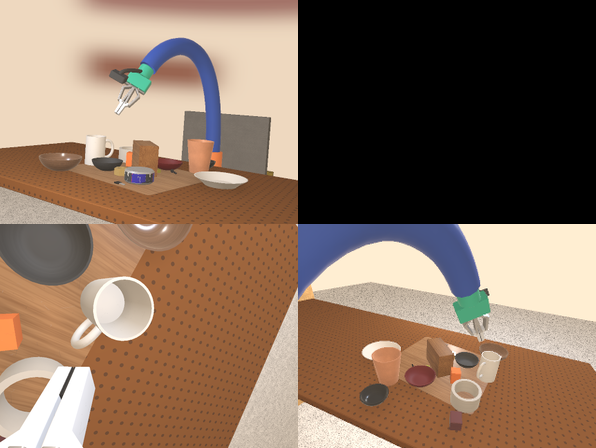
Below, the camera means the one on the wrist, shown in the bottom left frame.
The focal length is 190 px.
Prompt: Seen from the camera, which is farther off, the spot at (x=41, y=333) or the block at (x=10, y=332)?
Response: spot at (x=41, y=333)

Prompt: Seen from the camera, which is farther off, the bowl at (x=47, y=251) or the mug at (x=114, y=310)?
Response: mug

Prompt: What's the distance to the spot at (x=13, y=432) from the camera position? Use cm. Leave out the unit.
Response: 23.2

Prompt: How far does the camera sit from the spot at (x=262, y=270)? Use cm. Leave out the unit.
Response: 43.0

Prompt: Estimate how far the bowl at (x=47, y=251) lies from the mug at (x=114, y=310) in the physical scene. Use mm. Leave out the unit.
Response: 114

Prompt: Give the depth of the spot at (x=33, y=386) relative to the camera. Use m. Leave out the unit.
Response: 0.274

